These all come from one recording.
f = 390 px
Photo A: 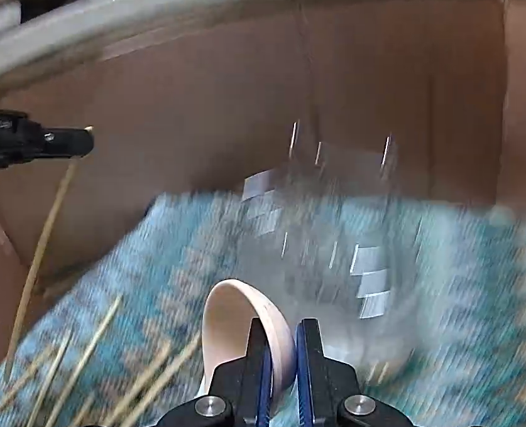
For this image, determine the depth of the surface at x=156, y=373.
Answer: 0.332 metres
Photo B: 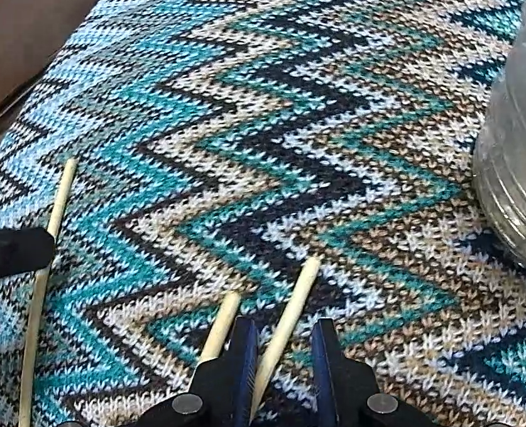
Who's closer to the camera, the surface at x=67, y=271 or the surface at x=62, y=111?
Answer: the surface at x=67, y=271
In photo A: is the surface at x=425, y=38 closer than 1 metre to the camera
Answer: yep
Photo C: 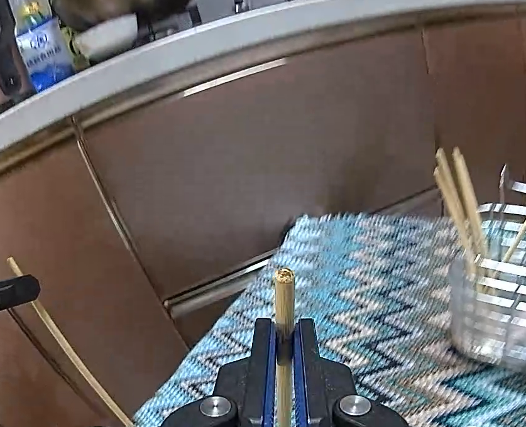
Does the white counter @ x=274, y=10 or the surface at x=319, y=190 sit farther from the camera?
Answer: the surface at x=319, y=190
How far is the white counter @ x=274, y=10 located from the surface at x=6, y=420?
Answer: 0.947 metres
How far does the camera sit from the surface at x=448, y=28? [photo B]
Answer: 0.160 metres
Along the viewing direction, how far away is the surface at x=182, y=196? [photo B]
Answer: 0.156 metres
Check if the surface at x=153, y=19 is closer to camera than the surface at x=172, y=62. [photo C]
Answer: nope
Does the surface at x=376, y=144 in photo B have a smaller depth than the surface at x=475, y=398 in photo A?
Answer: yep
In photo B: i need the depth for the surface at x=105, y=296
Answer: 0.148 metres
